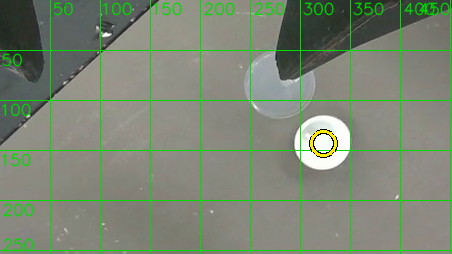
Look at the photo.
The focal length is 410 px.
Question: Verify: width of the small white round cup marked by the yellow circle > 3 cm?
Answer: Yes.

